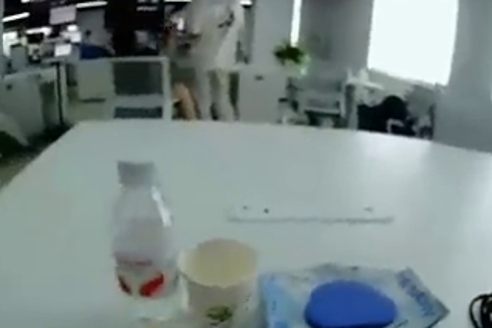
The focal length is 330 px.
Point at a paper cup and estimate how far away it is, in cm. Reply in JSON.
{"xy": [218, 268], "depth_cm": 28.9}
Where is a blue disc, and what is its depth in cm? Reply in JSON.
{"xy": [342, 307], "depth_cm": 33.0}
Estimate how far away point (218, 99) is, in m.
2.63
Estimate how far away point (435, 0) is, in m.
2.40
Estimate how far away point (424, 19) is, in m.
2.66
